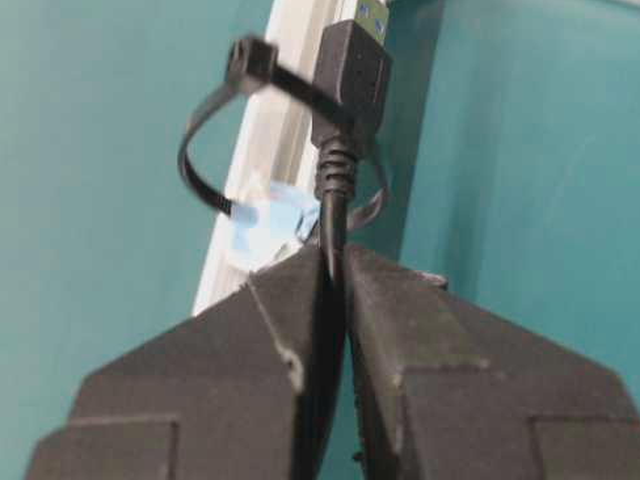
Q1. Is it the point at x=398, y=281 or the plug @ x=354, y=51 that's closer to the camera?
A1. the point at x=398, y=281

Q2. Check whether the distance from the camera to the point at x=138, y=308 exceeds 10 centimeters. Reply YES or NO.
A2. YES

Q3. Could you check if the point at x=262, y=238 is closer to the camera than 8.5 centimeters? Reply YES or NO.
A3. NO

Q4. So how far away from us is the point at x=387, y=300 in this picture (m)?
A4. 0.117 meters

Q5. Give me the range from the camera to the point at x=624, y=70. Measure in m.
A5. 0.269 meters

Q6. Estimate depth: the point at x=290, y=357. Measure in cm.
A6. 9.7 centimeters

